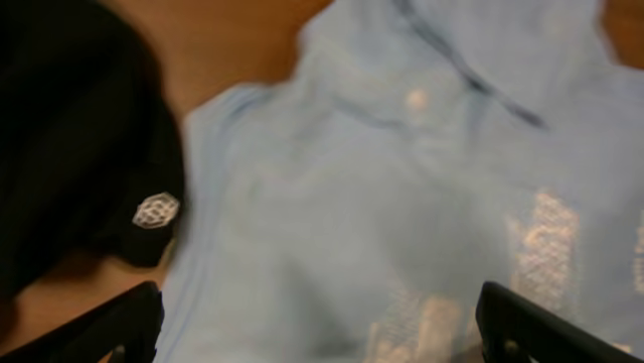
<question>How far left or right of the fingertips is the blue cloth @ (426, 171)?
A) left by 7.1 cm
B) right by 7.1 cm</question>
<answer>B</answer>
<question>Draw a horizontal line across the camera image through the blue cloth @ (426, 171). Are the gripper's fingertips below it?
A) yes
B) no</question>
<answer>A</answer>
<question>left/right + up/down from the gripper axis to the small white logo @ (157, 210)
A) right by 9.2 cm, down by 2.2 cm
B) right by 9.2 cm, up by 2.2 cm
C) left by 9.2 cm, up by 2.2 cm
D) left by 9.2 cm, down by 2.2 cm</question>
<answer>D</answer>
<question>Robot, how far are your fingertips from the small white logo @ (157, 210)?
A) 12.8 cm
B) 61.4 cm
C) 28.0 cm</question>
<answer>A</answer>
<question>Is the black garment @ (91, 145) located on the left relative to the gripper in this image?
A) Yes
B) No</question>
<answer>A</answer>
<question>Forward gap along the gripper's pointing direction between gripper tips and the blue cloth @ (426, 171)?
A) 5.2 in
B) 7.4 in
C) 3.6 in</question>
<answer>A</answer>
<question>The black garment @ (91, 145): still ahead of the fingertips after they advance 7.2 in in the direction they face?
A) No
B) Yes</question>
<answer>A</answer>
